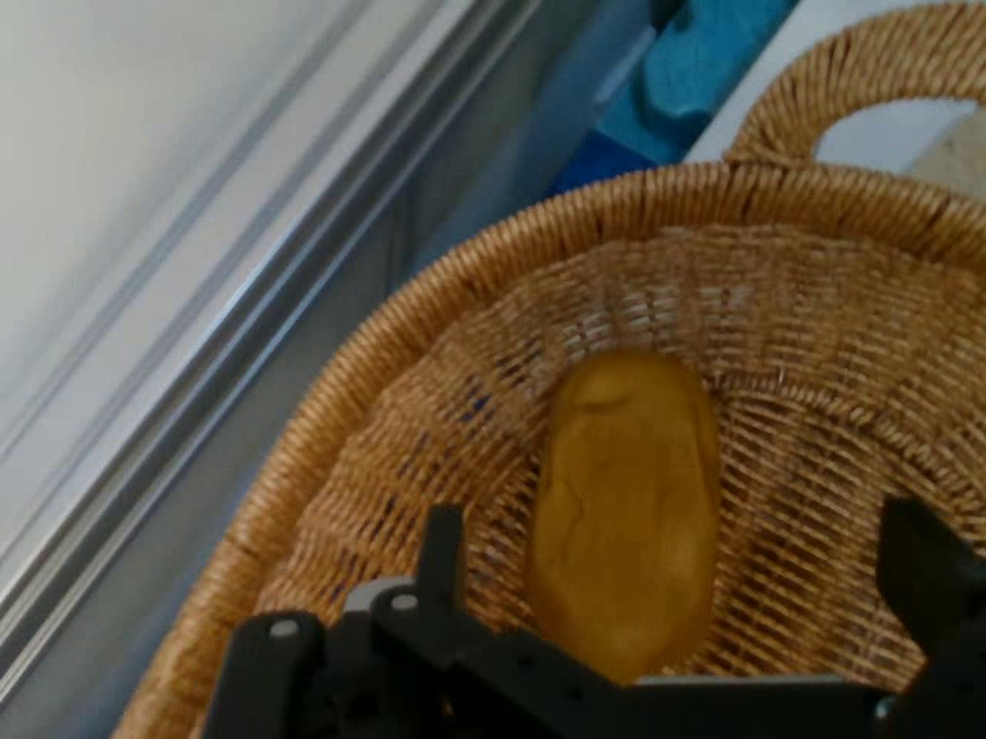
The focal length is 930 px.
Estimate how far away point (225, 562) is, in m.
0.25
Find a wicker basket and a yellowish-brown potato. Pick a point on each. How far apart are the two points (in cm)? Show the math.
Wicker basket: pixel (820, 291), depth ≈ 27.7 cm
Yellowish-brown potato: pixel (621, 558), depth ≈ 23.9 cm
Difference in the image plane ≈ 9.6 cm
Depth difference = 27.7 − 23.9 = 3.8 cm
Total distance = √(difference in the image plane² + depth difference²) = √(9.6² + 3.8²) = 10.3 cm
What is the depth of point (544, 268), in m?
0.27
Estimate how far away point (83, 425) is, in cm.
38.7
